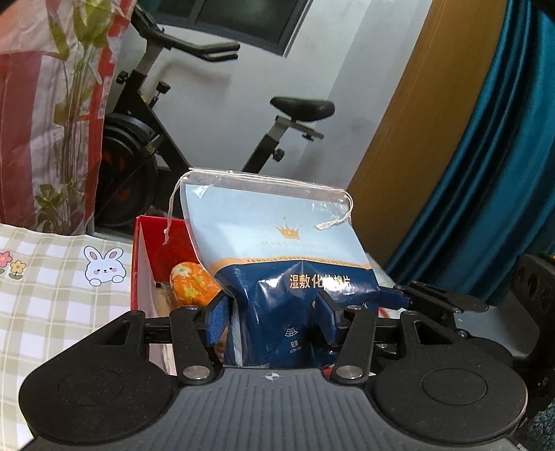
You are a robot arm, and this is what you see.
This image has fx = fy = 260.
The camera depth at the point at (387, 253) is 36.9 in.
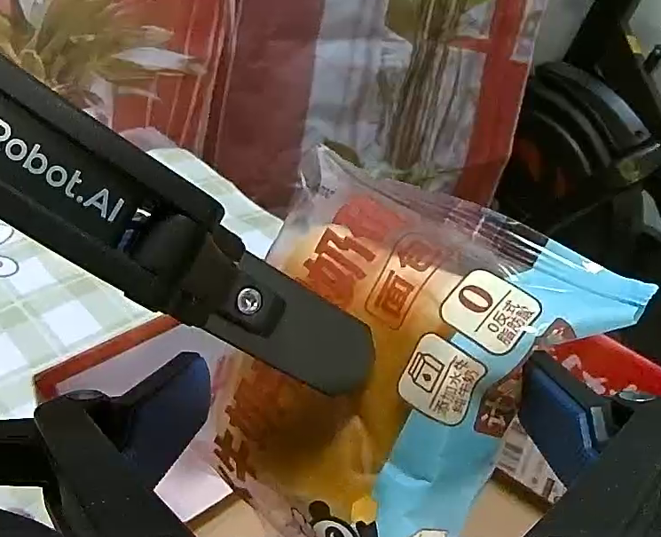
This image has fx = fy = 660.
The camera depth at the point at (197, 35) is 24.9 in.
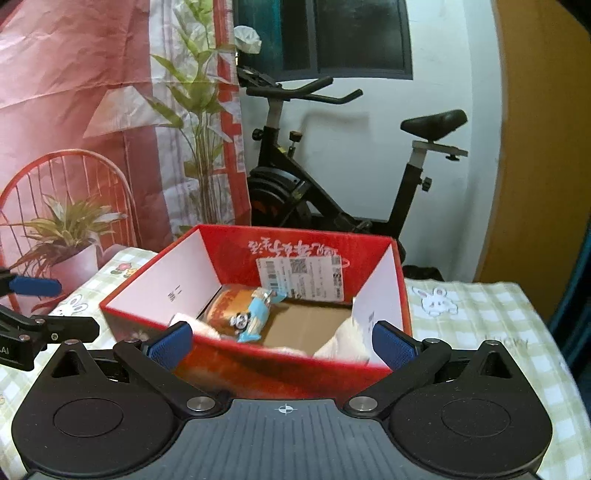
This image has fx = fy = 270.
The camera depth at the point at (428, 297) is 17.5 in.
